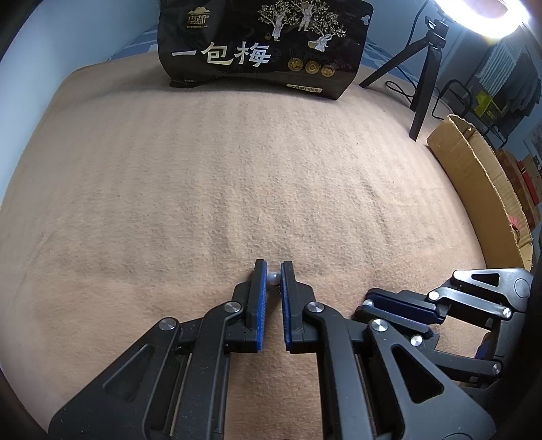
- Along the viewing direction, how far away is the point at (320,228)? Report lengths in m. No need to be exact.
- 0.15 metres.
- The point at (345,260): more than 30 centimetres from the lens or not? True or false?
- False.
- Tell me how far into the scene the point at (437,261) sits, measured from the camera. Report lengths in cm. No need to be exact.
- 15 centimetres.
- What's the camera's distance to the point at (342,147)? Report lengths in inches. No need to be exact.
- 8 inches.
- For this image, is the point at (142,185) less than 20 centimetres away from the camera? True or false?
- True.
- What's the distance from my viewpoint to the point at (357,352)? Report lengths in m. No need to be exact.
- 0.06 metres.
